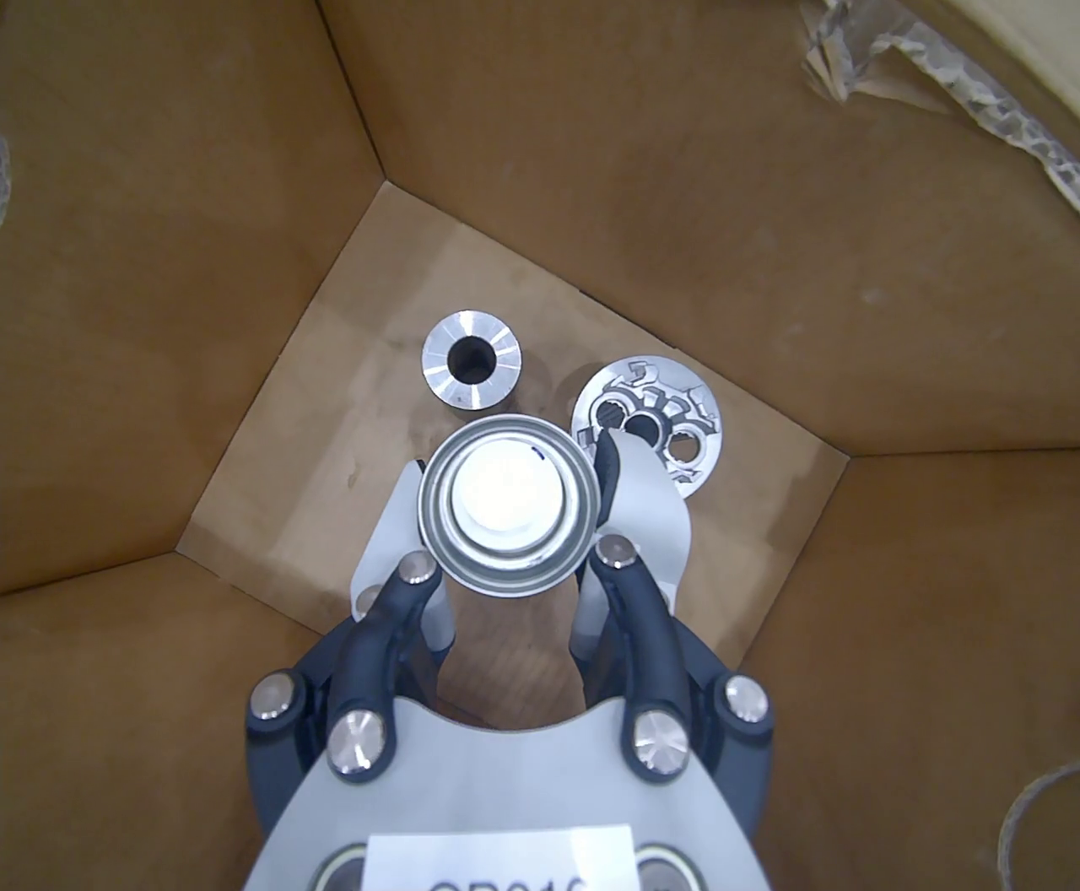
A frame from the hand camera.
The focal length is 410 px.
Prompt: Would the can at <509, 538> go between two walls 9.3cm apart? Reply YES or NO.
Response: YES.

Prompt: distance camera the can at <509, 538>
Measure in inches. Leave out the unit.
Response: 3.6

